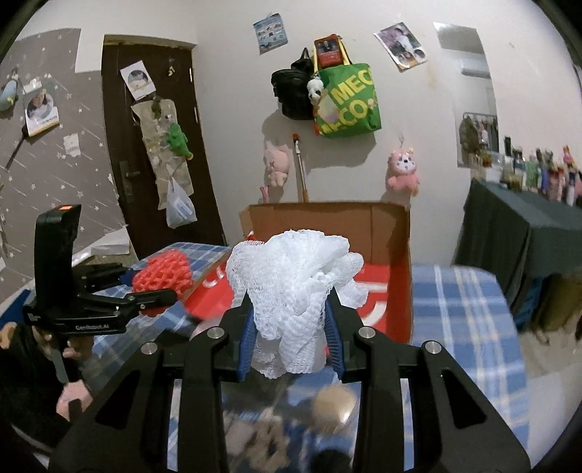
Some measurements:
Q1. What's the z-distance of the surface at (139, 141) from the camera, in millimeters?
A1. 1104 mm.

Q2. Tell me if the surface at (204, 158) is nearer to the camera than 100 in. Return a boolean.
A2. True

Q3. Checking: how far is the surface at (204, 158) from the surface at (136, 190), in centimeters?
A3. 66.8 cm.

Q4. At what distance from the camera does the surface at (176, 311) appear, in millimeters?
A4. 402 mm.

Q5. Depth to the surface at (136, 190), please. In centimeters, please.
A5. 113.4 cm.

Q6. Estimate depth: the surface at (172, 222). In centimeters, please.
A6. 133.3 cm.

